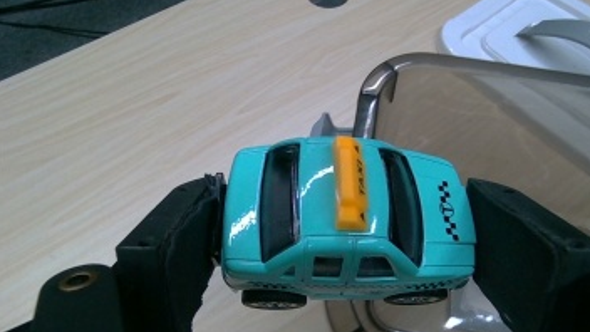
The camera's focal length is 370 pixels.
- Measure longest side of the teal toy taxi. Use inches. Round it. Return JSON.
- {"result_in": 2}
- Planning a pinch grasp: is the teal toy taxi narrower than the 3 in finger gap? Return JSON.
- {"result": true}
